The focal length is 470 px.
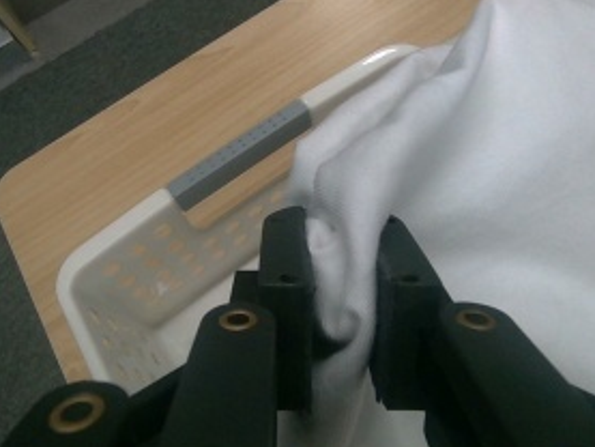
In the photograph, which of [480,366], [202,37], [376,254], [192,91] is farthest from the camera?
[202,37]

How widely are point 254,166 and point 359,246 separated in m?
0.17

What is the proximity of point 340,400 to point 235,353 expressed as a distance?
0.03 m

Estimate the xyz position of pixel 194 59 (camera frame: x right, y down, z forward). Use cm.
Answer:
(-8.3, -13.2, 36.8)

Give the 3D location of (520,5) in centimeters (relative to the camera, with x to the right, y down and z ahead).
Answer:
(5.0, -4.9, 10.5)

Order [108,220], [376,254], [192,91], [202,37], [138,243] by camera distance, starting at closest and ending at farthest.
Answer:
[376,254] → [138,243] → [108,220] → [192,91] → [202,37]

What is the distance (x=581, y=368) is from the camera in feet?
0.32

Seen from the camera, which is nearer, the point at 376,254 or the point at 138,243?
the point at 376,254

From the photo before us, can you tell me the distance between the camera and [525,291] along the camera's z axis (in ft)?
0.32

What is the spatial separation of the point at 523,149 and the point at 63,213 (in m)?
0.30

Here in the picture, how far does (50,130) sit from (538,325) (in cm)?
127.2

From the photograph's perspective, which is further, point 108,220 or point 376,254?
point 108,220

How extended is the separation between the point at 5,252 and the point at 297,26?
0.94m

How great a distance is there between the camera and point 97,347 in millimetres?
191

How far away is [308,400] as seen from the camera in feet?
0.27

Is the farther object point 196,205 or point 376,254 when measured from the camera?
point 196,205

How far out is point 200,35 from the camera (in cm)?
122.6

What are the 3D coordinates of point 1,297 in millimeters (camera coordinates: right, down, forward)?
(-629, 157, 958)

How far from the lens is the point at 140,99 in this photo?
0.36m

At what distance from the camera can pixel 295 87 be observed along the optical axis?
1.118 feet

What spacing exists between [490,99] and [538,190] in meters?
0.02

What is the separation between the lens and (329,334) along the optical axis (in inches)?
3.40

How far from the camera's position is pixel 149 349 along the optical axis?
0.24 meters
